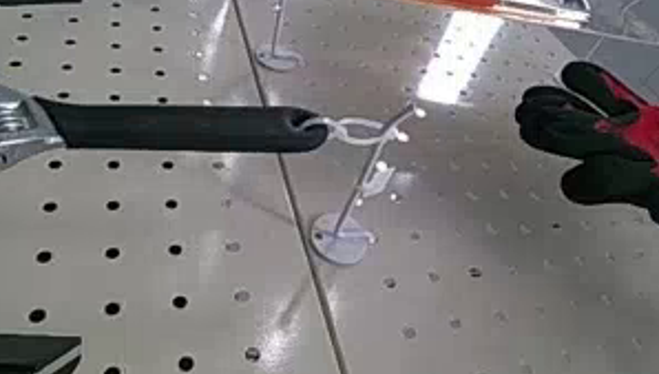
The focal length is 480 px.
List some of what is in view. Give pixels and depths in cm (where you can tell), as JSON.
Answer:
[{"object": "red-black glove", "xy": [637, 136]}, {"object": "wrench", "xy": [151, 125], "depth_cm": 16.0}]

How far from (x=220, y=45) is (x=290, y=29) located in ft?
0.248

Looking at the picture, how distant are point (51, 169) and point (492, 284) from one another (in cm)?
25.2

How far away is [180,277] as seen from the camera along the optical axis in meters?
0.226

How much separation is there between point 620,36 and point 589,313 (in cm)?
23.2

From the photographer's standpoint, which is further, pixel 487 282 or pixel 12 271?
pixel 487 282

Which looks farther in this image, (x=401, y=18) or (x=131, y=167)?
(x=401, y=18)

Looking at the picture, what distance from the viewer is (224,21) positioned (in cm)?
39.4

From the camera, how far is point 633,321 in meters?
0.300

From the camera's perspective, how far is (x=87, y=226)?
228 mm

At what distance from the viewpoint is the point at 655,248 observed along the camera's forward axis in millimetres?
357

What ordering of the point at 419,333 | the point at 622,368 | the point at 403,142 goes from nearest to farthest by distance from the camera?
the point at 419,333 < the point at 622,368 < the point at 403,142

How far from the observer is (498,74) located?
1.562 ft

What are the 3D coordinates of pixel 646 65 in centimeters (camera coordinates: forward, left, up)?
(146.8, -96.3, 37.1)

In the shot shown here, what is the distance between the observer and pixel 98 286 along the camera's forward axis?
8.29 inches

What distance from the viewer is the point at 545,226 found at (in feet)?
1.101

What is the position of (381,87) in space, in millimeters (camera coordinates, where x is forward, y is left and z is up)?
(395, -43, 83)

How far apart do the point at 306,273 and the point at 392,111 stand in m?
0.175
